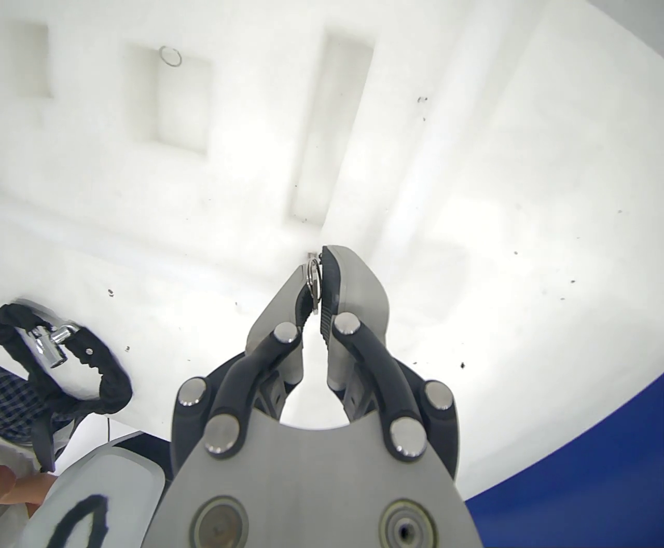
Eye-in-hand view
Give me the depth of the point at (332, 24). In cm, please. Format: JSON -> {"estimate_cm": 11.4}
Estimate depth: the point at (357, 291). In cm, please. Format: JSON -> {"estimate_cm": 10.0}
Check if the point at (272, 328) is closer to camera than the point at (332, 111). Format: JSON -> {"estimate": true}
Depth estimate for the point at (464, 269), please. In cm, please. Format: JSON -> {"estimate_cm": 17.9}
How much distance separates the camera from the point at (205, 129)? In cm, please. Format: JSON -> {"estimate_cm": 14.9}
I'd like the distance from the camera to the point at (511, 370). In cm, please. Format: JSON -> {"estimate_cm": 22.0}
